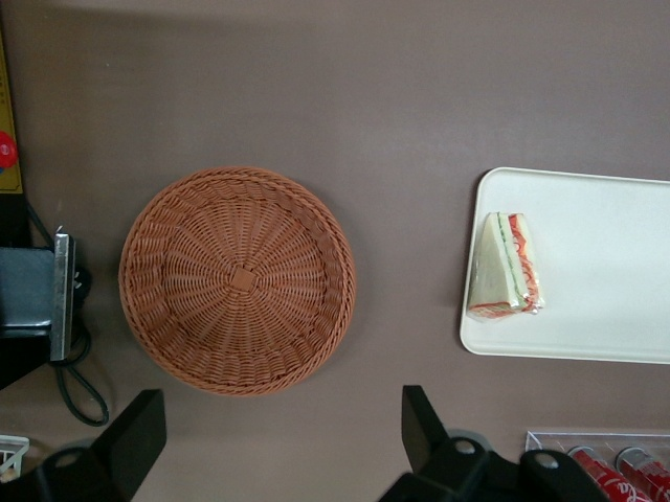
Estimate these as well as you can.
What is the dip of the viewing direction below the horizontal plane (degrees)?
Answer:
82 deg
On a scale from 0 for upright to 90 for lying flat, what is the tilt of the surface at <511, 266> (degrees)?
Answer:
44 deg
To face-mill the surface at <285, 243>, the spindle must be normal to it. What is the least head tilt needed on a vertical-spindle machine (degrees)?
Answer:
2 deg
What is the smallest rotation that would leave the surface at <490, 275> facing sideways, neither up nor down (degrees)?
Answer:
5 deg
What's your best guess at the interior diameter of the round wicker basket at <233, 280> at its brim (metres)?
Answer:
0.27 meters
